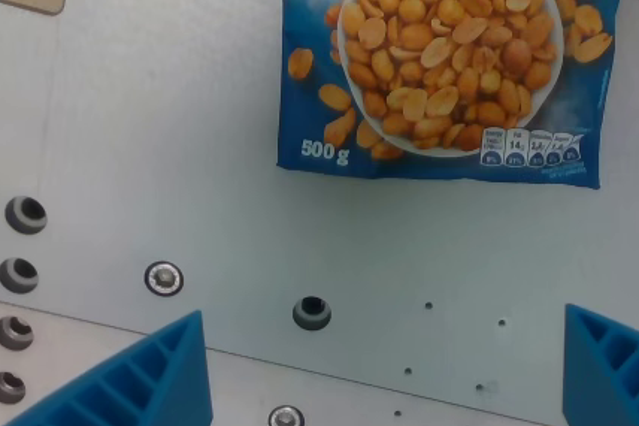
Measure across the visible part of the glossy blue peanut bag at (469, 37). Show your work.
True size ≈ 12.9 cm
Endpoints: (284, 31), (614, 43)
Apparent size = √((614 - 284)² + (43 - 31)²) = 330 px
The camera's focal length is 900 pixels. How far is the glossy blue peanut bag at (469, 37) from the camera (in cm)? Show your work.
Distance from the camera = focal length × true size / apparent size = 900 × 12.9 / 330 = 35.2 cm
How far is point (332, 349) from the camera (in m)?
0.437
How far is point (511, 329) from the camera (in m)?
0.433
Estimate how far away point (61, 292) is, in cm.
42.5
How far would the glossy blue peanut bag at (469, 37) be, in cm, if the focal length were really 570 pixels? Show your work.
Distance from the camera = focal length × true size / apparent size = 570 × 12.9 / 330 = 22.3 cm
